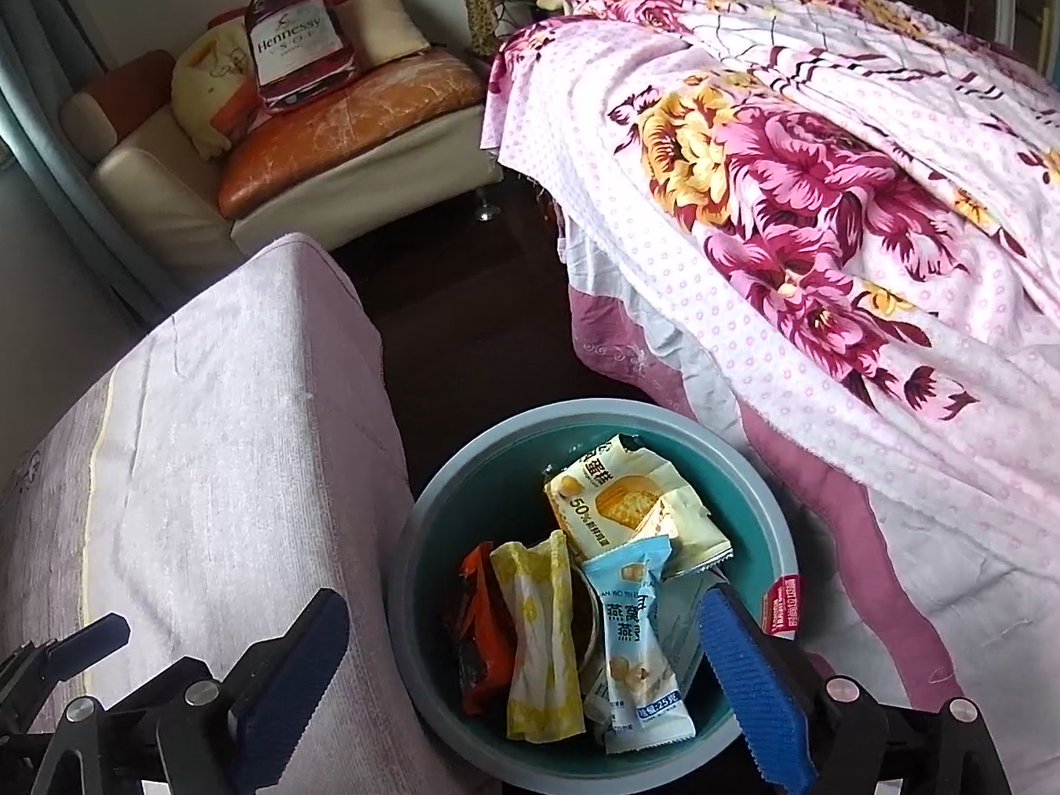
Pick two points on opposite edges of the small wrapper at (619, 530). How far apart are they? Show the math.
Physical span ≈ 8.7 cm
Endpoints: (580, 558), (688, 483)
Span in pixels = √((688 - 580)² + (558 - 483)²) = 131 px
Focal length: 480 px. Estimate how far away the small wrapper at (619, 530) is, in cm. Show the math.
Depth = focal length × physical span / span in pixels = 480 × 8.7 / 131 = 31.9 cm
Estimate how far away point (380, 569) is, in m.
0.276
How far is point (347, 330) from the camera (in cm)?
41.8
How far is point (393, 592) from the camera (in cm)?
27.1
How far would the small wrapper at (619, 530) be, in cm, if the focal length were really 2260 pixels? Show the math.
Depth = focal length × physical span / span in pixels = 2260 × 8.7 / 131 = 150.1 cm
